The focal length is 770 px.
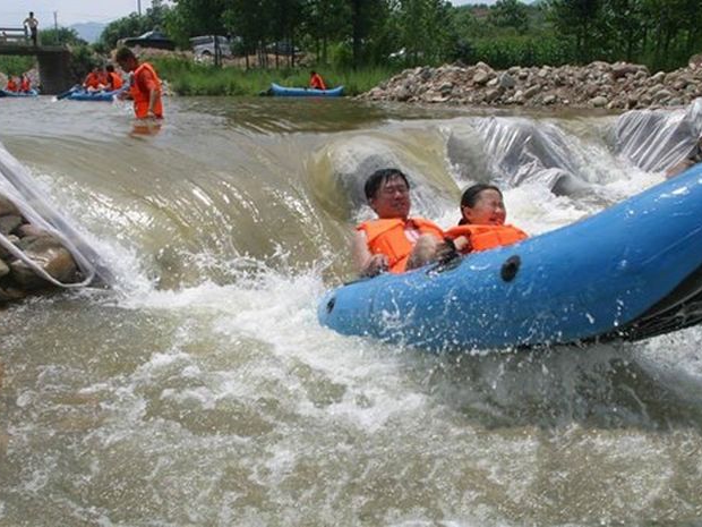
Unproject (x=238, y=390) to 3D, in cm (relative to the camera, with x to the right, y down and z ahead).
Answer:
(-53, 60, 362)

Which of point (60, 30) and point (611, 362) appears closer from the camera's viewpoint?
point (611, 362)

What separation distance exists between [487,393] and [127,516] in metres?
1.71

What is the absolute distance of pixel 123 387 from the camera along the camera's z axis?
3639 mm

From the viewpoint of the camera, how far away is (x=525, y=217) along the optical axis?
7341 millimetres

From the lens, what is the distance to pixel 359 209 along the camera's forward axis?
6.92 metres

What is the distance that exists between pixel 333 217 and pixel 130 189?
5.80 ft

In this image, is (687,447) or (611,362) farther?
(611,362)

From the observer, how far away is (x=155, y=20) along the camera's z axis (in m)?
57.7

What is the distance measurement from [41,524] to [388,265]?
8.21 ft

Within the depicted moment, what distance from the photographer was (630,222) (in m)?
3.02

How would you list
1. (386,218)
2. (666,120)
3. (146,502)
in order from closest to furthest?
(146,502), (386,218), (666,120)

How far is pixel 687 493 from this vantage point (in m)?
2.71

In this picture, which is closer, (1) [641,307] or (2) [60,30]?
(1) [641,307]

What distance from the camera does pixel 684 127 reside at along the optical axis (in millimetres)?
10361

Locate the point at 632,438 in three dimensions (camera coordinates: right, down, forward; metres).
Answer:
(1.12, 0.70, 3.13)

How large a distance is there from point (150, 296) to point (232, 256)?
0.92 metres

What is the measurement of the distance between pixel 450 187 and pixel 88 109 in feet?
33.6

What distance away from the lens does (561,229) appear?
3.32 metres

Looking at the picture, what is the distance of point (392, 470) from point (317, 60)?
28396 mm

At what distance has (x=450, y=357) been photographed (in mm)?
3823

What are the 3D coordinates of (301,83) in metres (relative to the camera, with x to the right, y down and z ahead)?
(-1.48, -5.41, 23.02)

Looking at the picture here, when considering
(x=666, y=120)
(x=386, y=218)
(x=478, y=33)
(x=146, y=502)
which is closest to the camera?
(x=146, y=502)
